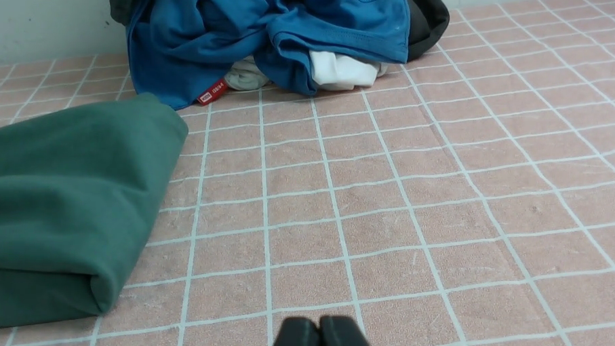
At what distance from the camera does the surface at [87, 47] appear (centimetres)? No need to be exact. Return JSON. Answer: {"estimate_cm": 76}
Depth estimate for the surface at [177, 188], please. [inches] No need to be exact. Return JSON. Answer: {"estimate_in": 18}
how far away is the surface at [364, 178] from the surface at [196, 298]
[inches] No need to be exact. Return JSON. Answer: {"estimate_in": 6}
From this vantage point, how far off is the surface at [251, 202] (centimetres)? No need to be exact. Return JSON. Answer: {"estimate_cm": 44}
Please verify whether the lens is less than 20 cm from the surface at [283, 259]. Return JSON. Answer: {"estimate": false}
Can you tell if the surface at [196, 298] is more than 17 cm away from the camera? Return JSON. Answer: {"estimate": true}
